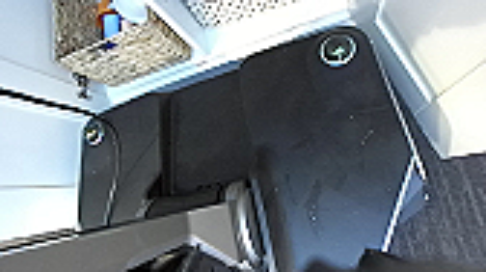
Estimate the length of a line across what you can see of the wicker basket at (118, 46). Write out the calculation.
Real span ≈ 35.6 cm
Edge pixels: (55, 34), (186, 60)
Apparent span = √((186 - 55)² + (60 - 34)²) = 134 px
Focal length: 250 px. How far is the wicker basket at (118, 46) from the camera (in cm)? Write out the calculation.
Depth = focal length × real span / apparent span = 250 × 35.6 / 134 = 66.4 cm
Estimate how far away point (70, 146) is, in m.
0.676
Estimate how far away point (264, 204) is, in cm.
39.6
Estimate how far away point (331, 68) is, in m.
0.418
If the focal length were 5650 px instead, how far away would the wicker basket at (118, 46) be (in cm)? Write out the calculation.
Depth = focal length × real span / apparent span = 5650 × 35.6 / 134 = 1501.0 cm
